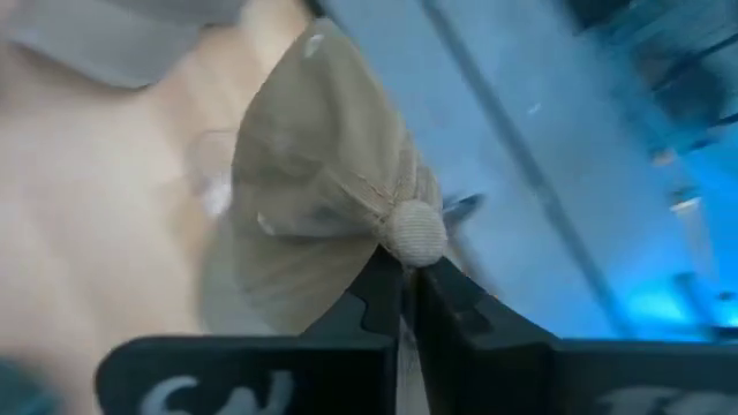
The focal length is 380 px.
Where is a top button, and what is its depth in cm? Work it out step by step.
Location: (414, 234)
Opposite edges: (416, 201), (416, 266)
Apparent size = 266 − 201 = 65 px
Physical size ≈ 1.6 cm
Depth = focal length × physical size / apparent size = 380 × 1.6 / 65 = 9.4 cm
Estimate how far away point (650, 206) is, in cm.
235.4
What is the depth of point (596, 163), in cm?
223.6
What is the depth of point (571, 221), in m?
2.010
